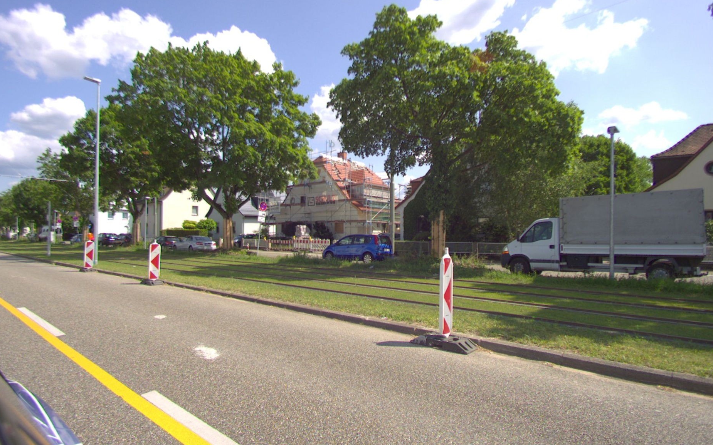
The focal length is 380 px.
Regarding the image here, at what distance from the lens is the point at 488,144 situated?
1650 cm

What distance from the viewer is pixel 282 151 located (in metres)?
27.6

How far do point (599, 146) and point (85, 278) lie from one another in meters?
43.4

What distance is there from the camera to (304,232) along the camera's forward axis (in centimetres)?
3682

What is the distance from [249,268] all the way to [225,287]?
741 centimetres

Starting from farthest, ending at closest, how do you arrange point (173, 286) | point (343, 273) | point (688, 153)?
point (688, 153) → point (343, 273) → point (173, 286)

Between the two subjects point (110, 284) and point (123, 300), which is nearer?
point (123, 300)

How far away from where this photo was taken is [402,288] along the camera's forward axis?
10993 mm

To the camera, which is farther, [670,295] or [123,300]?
[670,295]

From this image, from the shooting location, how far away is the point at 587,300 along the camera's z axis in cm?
888

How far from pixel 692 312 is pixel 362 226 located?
29984mm

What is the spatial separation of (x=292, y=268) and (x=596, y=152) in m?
35.1

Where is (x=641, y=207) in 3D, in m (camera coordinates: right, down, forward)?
(8.75, -0.44, 12.04)

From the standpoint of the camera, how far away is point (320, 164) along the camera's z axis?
39483 mm

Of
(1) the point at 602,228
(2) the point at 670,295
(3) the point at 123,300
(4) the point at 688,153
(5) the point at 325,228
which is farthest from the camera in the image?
(5) the point at 325,228

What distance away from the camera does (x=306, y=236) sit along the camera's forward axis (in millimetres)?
36941

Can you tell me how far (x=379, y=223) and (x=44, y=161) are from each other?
42067 millimetres

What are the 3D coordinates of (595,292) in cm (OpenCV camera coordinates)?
(621, 178, 1015)

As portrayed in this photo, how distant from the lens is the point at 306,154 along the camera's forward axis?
94.1 feet

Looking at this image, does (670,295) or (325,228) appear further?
(325,228)

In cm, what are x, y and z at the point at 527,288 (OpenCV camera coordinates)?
(481, 182, 1096)

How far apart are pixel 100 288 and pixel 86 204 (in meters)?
43.7

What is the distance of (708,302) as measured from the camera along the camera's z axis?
8750 millimetres
